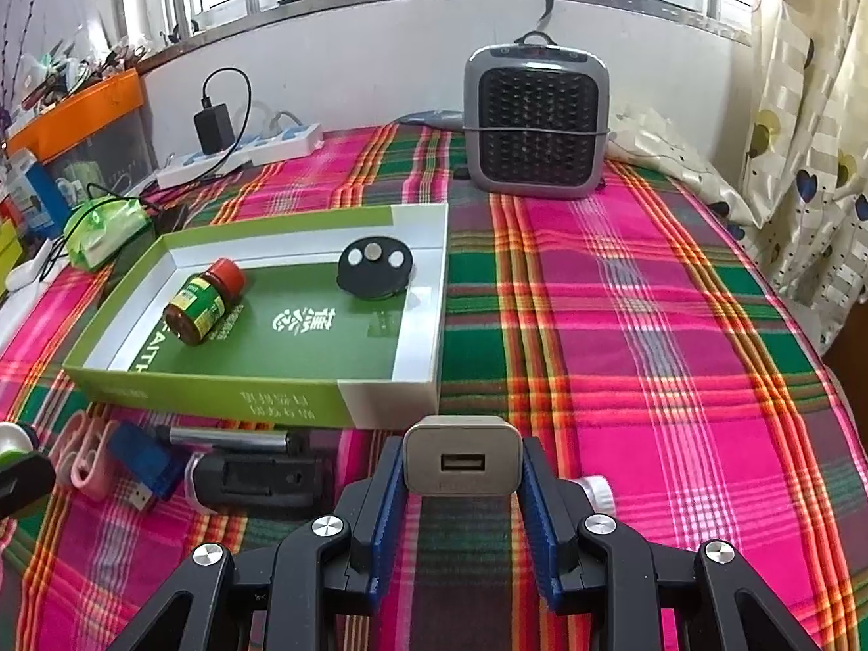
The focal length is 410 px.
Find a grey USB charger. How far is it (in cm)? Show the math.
Position in the image: (462, 455)
Endpoints: (403, 456), (522, 456)
Size in the image = 522 - 403 = 119 px
True size ≈ 3.3 cm
Depth = focal length * true size / size in the image = 410 * 3.3 / 119 = 11.4 cm
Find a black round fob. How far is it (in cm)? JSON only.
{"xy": [375, 267], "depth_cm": 23.6}
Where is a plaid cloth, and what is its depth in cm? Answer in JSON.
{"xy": [625, 333], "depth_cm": 21.6}
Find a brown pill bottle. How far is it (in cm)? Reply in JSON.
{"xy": [202, 300], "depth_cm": 20.9}
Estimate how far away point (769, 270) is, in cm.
50.8
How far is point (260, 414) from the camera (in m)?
0.174
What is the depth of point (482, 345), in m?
0.213
